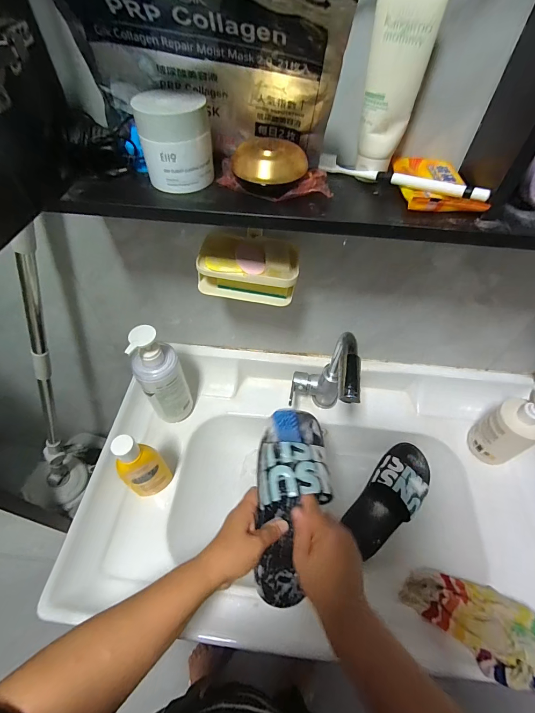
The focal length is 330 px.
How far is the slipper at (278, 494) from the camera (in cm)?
44.4
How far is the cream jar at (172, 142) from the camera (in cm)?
34.5
